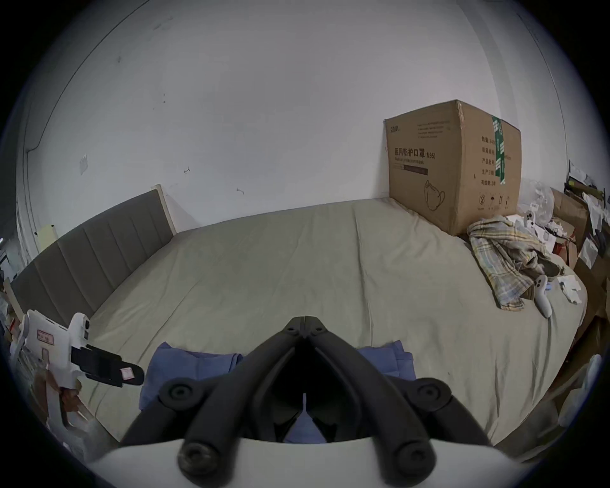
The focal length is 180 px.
In three-dimensional space, how far apart are point (390, 290) and point (423, 188)? No need to be exact.
58 centimetres
What's the 3D distance point (422, 111) to point (320, 289)? No need to be exact.
81 centimetres
Does point (390, 290) sit beyond the 73 centimetres mark from the camera? Return a boolean.
False
Depth of point (422, 111) from the viewer? No need to be exact.
51 centimetres
What is the depth value of point (320, 289)? No need to be exact.
41 centimetres
